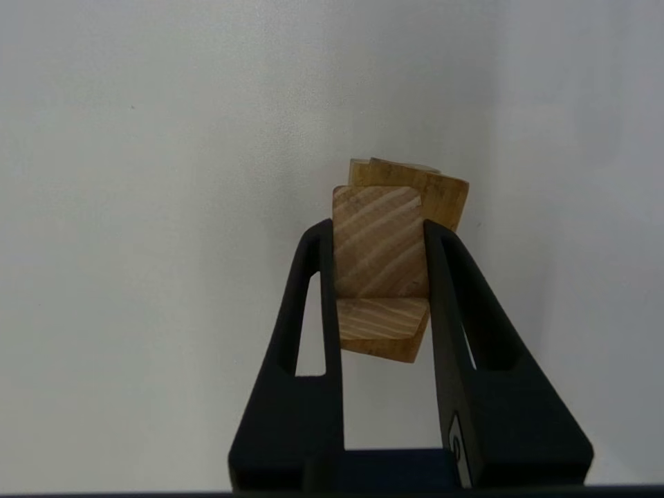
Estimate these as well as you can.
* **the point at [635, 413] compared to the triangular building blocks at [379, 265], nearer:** the triangular building blocks at [379, 265]
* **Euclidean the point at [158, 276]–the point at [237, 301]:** 33 mm
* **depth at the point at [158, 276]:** 182 mm
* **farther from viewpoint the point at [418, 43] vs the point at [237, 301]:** the point at [237, 301]
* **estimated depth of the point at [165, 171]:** 171 mm
